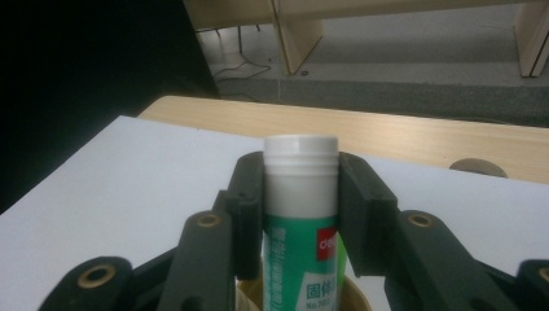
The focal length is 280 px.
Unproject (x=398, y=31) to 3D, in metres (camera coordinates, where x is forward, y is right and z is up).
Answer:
(1.877, 0.833, 0.830)

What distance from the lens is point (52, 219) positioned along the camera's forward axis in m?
0.356

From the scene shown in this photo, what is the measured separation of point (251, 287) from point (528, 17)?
1894mm

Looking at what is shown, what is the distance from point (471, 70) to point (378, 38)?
2.143 ft

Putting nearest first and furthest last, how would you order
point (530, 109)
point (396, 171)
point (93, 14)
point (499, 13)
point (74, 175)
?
point (396, 171), point (74, 175), point (93, 14), point (530, 109), point (499, 13)

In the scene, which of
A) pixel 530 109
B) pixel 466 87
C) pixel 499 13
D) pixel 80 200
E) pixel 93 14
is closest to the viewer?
pixel 80 200

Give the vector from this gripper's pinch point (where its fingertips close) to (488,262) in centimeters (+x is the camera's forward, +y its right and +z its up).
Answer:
(9.4, 15.0, -7.3)

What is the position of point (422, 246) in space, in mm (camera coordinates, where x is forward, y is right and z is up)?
(57, 30, -19)

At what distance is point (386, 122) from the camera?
36.5 centimetres

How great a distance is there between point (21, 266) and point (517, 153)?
54.7cm

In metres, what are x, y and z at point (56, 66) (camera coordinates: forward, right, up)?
(0.908, -0.708, 0.288)

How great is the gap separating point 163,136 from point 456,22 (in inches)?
81.37

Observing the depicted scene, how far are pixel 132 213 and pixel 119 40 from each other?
0.980 metres

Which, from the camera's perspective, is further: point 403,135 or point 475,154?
point 403,135

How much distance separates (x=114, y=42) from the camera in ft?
3.439

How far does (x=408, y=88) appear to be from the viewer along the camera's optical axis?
1.430m

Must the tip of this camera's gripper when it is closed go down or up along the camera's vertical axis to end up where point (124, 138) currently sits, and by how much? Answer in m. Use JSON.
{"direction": "up", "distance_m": 0.035}

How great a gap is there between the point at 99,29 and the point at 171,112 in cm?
75.3

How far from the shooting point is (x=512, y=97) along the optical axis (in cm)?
122.4

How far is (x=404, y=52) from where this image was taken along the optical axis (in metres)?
1.680

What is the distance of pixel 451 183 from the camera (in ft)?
0.850

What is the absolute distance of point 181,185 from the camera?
1.128 feet

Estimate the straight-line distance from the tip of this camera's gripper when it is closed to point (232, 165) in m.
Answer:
0.244

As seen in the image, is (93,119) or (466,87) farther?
(466,87)

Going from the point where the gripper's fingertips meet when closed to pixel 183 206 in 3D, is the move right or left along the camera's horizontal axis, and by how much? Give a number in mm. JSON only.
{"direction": "left", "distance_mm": 112}

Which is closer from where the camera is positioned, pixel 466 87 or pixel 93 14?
pixel 93 14

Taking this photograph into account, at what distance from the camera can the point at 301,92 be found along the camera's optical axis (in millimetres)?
1631
